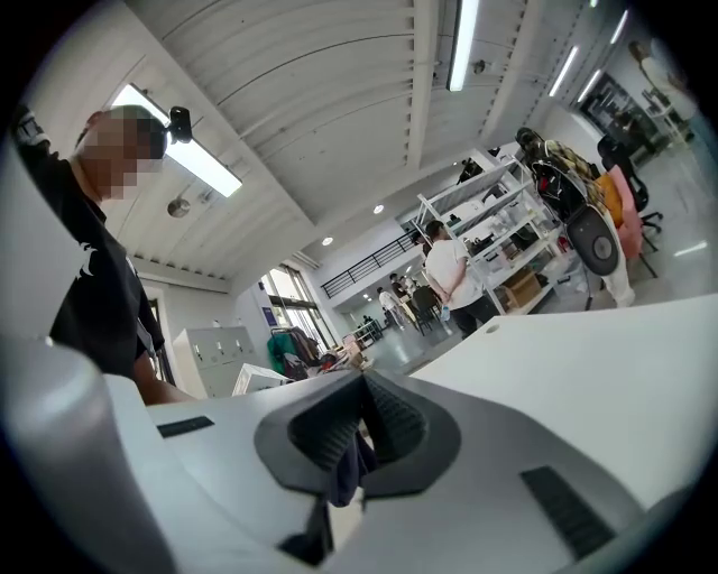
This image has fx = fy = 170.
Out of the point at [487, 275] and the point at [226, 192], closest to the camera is the point at [226, 192].
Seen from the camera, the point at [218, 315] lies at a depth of 7 ft.
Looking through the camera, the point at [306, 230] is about 8 ft away.
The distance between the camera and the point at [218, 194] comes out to 4 ft.
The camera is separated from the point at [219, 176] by 3 ft.
